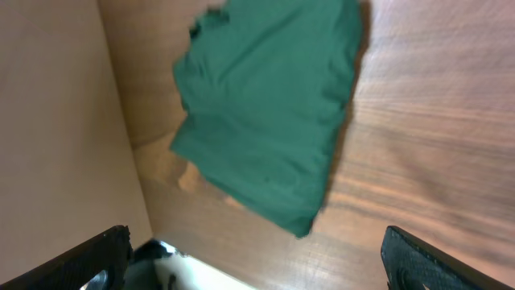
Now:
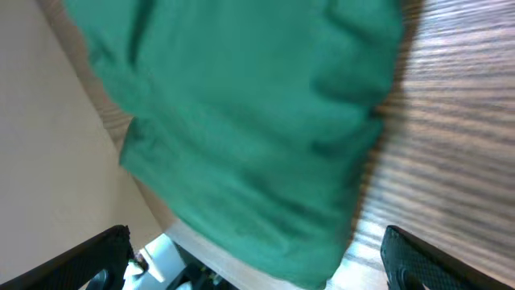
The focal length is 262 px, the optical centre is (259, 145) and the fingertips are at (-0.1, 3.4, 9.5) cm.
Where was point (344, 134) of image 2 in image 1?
[330, 114]
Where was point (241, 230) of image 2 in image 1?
[268, 178]
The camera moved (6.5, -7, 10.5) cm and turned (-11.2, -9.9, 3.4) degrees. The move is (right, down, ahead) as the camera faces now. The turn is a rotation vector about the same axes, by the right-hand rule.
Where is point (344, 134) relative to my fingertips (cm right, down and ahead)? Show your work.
Match in image 1: (330, 114)
Lens distortion: small
Corrected for the turn = (330, 114) rotated by (11.2, 9.9, -3.4) degrees = (383, 50)
Parallax in y = 50 - 134 = -84 px
Pixels from centre = 50 - 145 = -95 px
Depth = (focal length * move down - pixels from centre * move ahead) / parallax = (262 * (-7) - (-95) * 10.5) / (-84) = (-1834 - (-997.5)) / (-84) = -836.5 / (-84) = 10.0 cm
Right of the camera = (x - centre x) * depth / focal length = (344 - 259) * 10.0 / 262 = 3.2 cm
Down from the camera = (y - centre y) * depth / focal length = (134 - 145) * 10.0 / 262 = -0.4 cm
From the fingertips = (right, down, depth) - fingertips = (3.2, -0.4, 10.0) - (-0.1, 3.4, 9.5) = (3.3, -3.8, 0.5) cm
Is that point where the fingertips would close? no
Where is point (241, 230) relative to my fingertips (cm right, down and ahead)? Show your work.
Match in image 1: (268, 178)
Lens distortion: small
Corrected for the turn = (268, 178) rotated by (11.2, 9.9, -3.4) degrees = (314, 125)
Parallax in y = 125 - 230 = -105 px
Pixels from centre = 125 - 145 = -20 px
Depth = (focal length * move down - pixels from centre * move ahead) / parallax = (262 * (-7) - (-20) * 10.5) / (-105) = (-1834 - (-210)) / (-105) = -1624 / (-105) = 15.5 cm
Right of the camera = (x - centre x) * depth / focal length = (241 - 259) * 15.5 / 262 = -1.1 cm
Down from the camera = (y - centre y) * depth / focal length = (230 - 145) * 15.5 / 262 = 5.0 cm
From the fingertips = (right, down, depth) - fingertips = (-1.1, 5.0, 15.5) - (-0.1, 3.4, 9.5) = (-1.0, 1.6, 6.0) cm
Is that point where the fingertips would close? no
